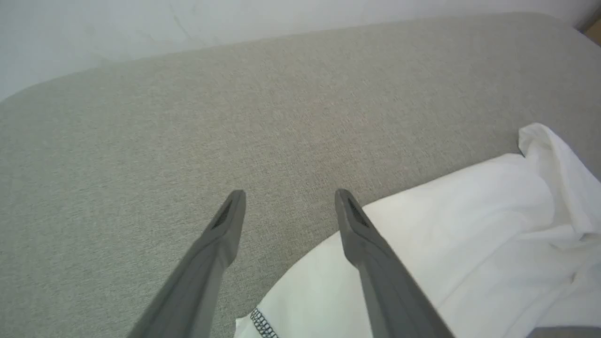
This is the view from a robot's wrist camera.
**So how far away from us is the point at (177, 210) in this picture?**
20.2 cm

**farther from camera: the point at (307, 53) than the point at (242, 282)?**
yes

**Where along the depth axis is the point at (491, 157), counting from the camera?**
23.9 cm

**please estimate depth for the point at (463, 298)**
16.6 cm

**i need the depth for the point at (438, 253)**
17.7 cm

**Can you tell how far the point at (57, 222) is from the camera?**
19.8 cm

